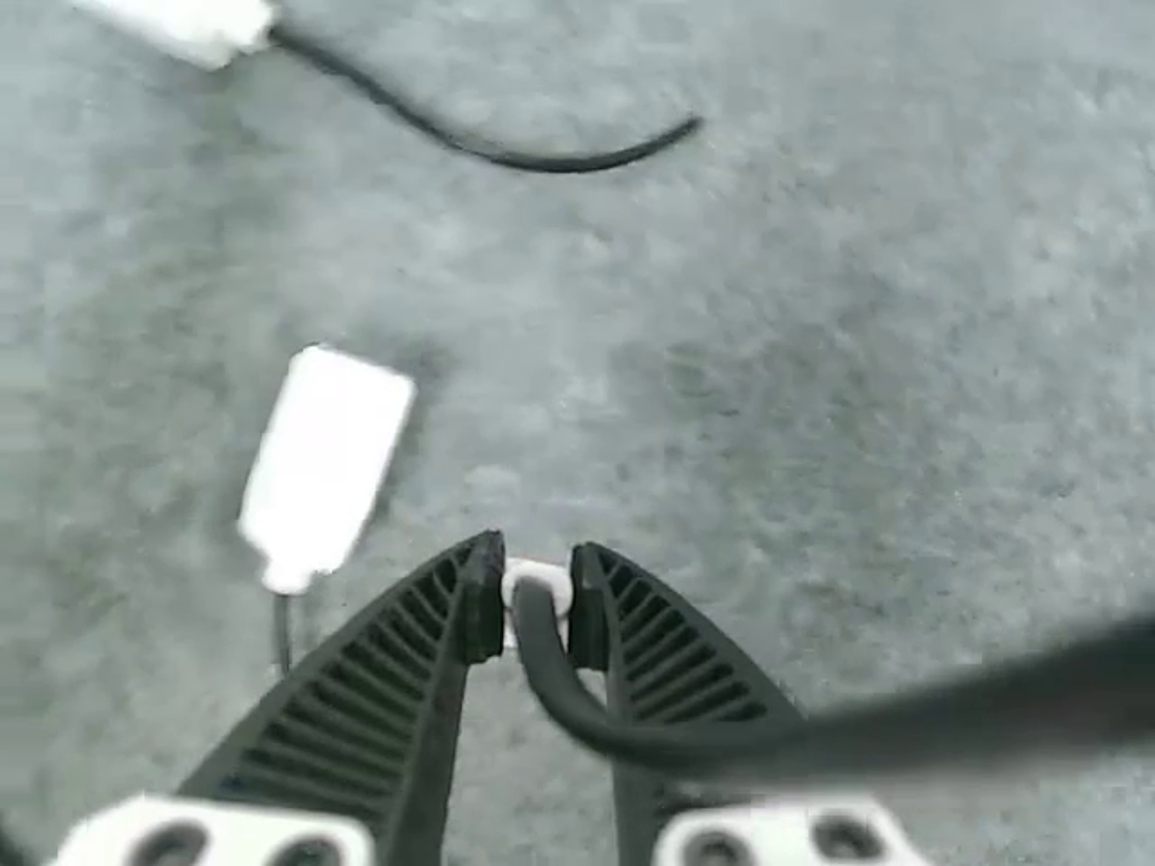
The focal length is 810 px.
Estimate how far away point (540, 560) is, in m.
0.216
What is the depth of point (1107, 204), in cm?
23.1
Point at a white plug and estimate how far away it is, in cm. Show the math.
Pixel: (343, 406)
Opposite edges: (274, 590), (360, 360)
Span in pixels = √((360 − 274)² + (590 − 360)²) = 246 px
Actual span ≈ 6.2 cm
Distance from the camera = focal length × actual span / span in pixels = 810 × 6.2 / 246 = 20.4 cm
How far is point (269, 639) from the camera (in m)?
0.212
